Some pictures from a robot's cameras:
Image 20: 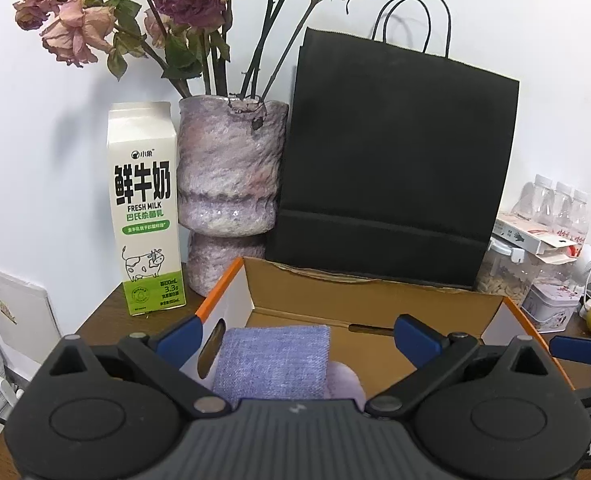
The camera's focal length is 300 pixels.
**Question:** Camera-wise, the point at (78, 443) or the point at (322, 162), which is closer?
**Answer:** point at (78, 443)

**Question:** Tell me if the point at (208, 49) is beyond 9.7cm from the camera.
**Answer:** yep

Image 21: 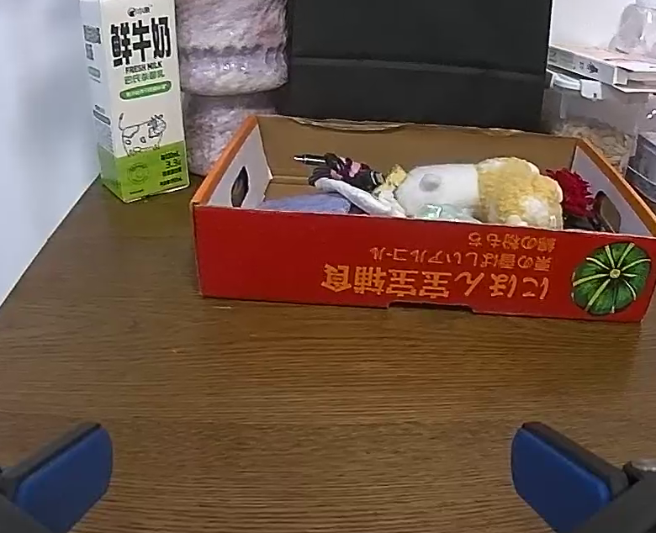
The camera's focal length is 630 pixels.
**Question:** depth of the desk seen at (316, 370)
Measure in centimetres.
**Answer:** 36.5

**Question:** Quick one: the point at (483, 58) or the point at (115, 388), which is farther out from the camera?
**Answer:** point at (483, 58)

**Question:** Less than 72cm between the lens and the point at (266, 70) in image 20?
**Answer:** yep

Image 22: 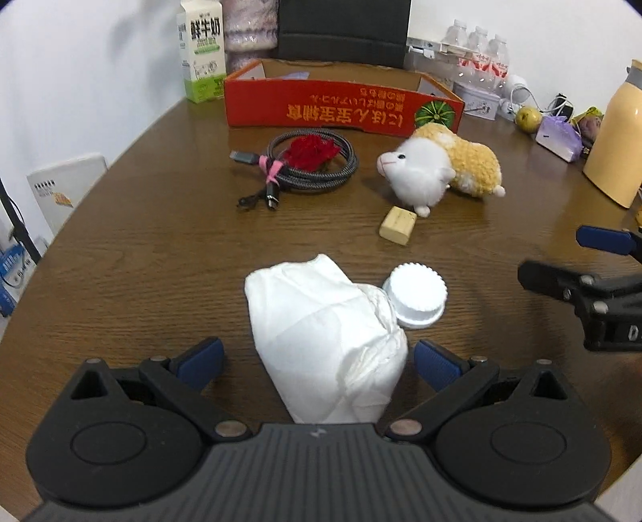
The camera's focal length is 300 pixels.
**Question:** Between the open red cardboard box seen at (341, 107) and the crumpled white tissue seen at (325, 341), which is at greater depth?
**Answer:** open red cardboard box

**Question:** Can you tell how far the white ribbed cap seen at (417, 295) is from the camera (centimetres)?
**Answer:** 16.4

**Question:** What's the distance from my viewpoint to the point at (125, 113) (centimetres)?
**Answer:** 60.3

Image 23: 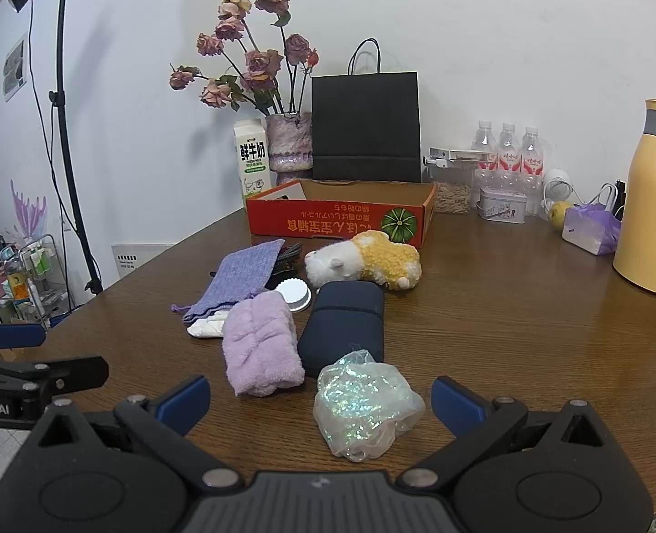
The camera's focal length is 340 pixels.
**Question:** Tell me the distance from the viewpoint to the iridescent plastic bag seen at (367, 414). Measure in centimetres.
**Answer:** 17.0

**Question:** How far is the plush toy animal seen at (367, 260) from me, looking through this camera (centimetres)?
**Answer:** 39.3

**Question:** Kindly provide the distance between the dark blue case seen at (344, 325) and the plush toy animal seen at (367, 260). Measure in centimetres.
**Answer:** 12.6

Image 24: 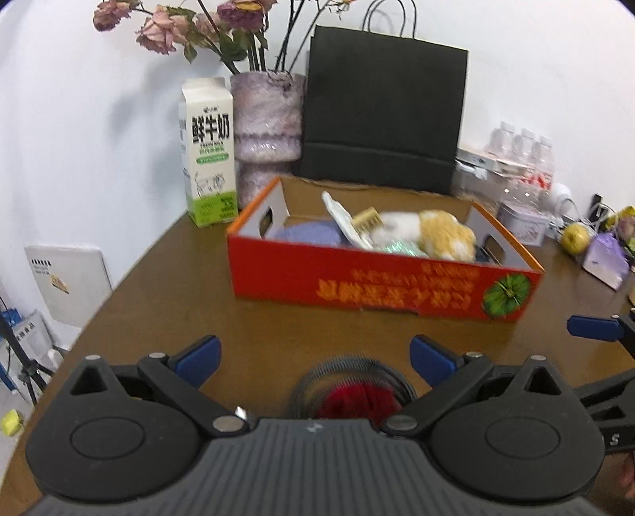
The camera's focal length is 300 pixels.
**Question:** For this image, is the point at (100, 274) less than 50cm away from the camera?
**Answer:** nope

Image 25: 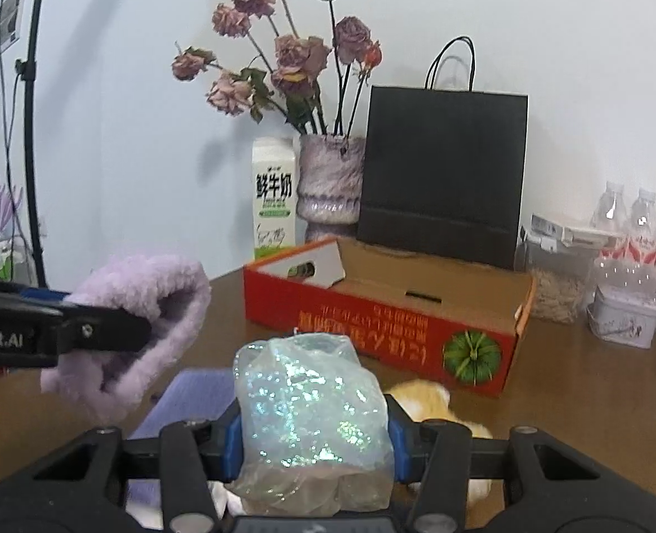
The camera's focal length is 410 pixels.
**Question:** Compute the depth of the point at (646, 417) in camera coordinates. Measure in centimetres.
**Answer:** 31.2

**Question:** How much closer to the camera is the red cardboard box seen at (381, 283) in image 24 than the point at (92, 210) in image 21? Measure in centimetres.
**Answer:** 29.5

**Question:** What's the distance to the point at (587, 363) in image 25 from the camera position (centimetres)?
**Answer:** 42.8

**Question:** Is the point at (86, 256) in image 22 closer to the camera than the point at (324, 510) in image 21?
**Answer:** yep

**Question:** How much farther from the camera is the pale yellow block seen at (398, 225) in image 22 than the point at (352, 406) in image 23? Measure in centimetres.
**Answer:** 4.0

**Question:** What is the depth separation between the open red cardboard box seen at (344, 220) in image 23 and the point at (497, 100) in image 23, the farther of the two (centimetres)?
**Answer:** 13.1

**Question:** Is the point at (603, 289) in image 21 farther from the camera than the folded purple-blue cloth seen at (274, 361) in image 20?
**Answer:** yep

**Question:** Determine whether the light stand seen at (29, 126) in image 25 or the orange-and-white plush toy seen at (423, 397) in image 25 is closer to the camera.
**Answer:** orange-and-white plush toy

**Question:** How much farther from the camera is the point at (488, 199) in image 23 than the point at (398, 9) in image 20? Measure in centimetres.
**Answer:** 36.0

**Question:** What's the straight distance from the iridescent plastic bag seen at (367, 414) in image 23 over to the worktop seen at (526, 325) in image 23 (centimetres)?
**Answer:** 23.9

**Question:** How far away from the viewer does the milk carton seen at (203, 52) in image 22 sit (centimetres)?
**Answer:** 41.2

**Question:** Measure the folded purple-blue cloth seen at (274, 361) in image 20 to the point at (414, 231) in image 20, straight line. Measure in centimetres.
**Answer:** 20.2

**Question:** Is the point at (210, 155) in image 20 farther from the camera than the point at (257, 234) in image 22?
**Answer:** yep

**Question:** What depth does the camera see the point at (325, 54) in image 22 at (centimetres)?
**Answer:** 47.4

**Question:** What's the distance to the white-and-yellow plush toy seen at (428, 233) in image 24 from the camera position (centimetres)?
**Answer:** 31.4

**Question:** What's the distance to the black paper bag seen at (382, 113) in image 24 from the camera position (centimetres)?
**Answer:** 40.2

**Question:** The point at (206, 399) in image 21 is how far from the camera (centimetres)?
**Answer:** 33.9

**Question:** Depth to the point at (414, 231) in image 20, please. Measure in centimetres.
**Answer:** 31.0

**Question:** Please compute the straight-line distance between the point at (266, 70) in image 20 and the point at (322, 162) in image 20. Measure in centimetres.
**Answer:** 16.8

